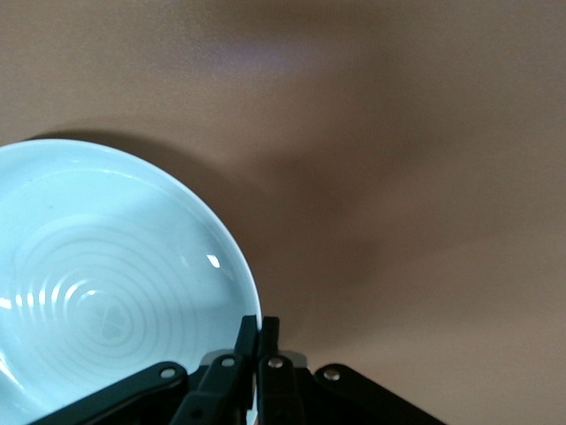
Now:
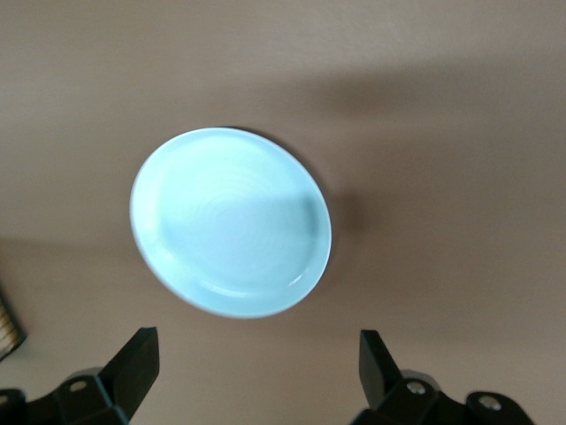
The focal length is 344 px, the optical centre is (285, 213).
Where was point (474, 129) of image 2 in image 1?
[449, 14]
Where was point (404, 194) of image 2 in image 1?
[352, 172]
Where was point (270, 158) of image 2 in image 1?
[101, 177]
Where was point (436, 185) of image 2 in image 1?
[403, 142]
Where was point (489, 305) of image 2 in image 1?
[531, 298]
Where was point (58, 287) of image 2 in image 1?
out of view
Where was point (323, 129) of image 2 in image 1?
[169, 99]
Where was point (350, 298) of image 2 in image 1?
[321, 339]
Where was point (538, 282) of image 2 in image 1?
out of view
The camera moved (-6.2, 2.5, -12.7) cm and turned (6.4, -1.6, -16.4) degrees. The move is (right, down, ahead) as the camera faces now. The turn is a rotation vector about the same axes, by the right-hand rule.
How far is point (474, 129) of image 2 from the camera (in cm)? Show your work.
Match in image 1: (449, 14)
Lens distortion: small
Without the rotation = (449, 14) rotated by (-6.4, 1.6, 16.4) degrees = (495, 112)
Parallax in x = 495 - 474 = 21 px
Pixels from centre = 495 - 285 = 210 px
Depth = (focal length * move right - pixels from centre * move ahead) / parallax = (344 * (-6.2) - 210 * (-12.7)) / 21 = (-2132.8 - (-2667)) / 21 = 534.2 / 21 = 25.4 cm
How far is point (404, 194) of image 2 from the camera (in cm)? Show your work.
Match in image 1: (352, 172)
Lens distortion: small
Without the rotation = (352, 172) rotated by (-6.4, 1.6, 16.4) degrees = (365, 232)
Parallax in x = 365 - 404 = -39 px
Pixels from centre = 365 - 285 = 80 px
Depth = (focal length * move right - pixels from centre * move ahead) / parallax = (344 * (-6.2) - 80 * (-12.7)) / (-39) = (-2132.8 - (-1016)) / (-39) = -1116.8 / (-39) = 28.6 cm
